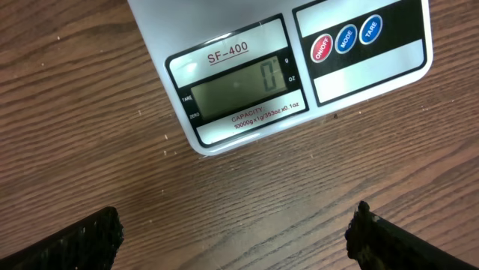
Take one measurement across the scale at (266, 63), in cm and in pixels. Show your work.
Physical size ≈ 15.2 cm
Edges: (160, 77), (420, 77)
Size in pixels = 420 - 160 = 260 px
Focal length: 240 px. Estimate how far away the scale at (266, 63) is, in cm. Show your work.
Depth = focal length × physical size / size in pixels = 240 × 15.2 / 260 = 14.0 cm
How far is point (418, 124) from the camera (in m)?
0.16
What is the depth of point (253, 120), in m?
0.14
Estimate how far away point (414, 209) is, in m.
0.18
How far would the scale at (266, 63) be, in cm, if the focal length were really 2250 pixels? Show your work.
Depth = focal length × physical size / size in pixels = 2250 × 15.2 / 260 = 131.5 cm
